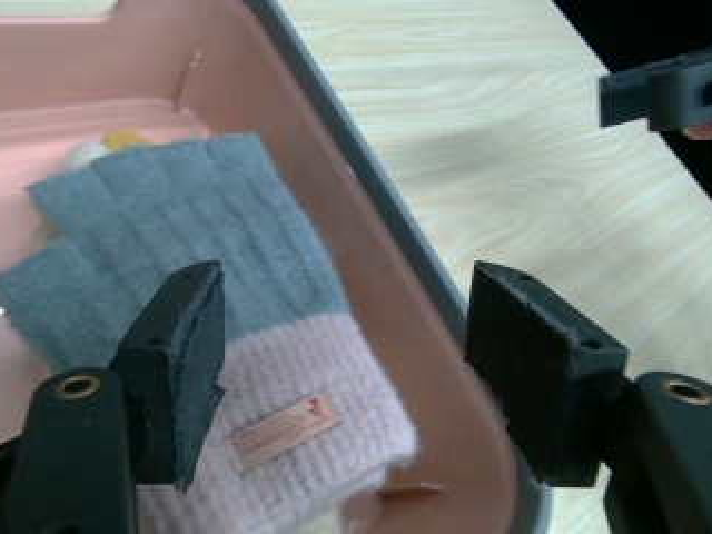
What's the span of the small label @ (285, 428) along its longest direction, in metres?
0.031 m
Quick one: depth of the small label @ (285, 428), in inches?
5.2 in
